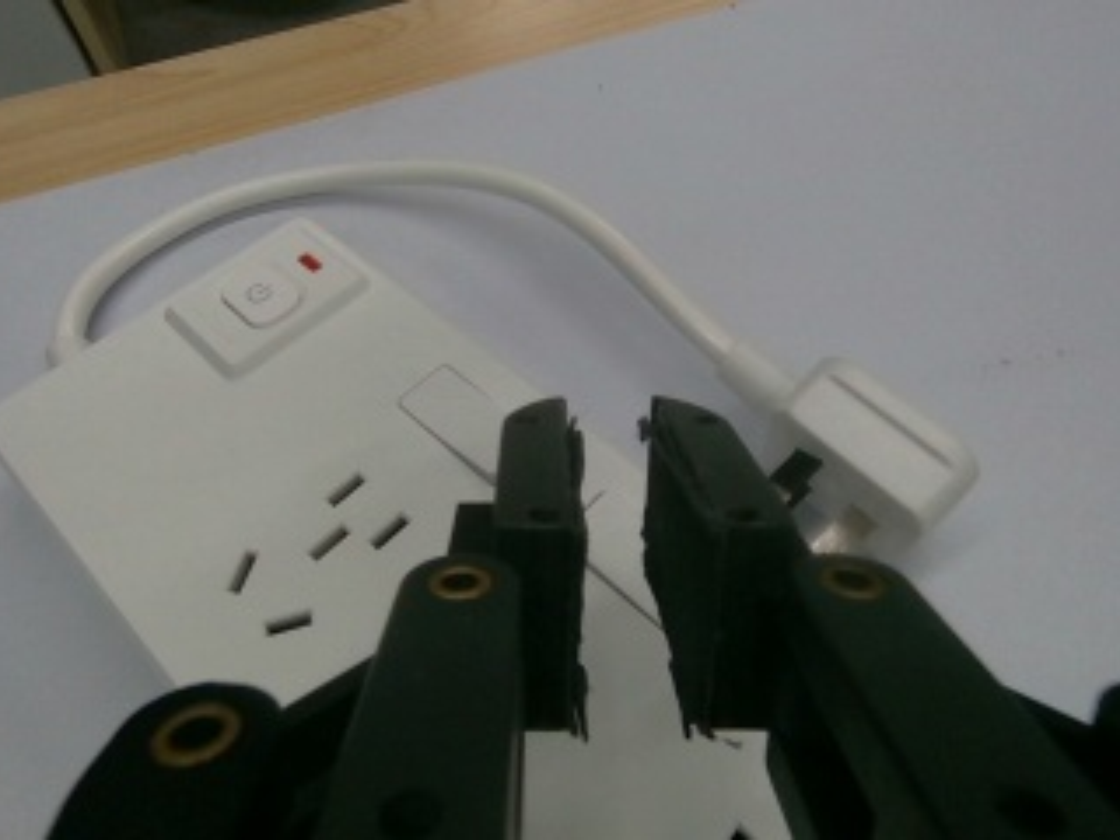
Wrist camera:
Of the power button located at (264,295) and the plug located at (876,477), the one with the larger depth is the power button.
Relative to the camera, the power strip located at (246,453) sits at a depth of 15 cm.
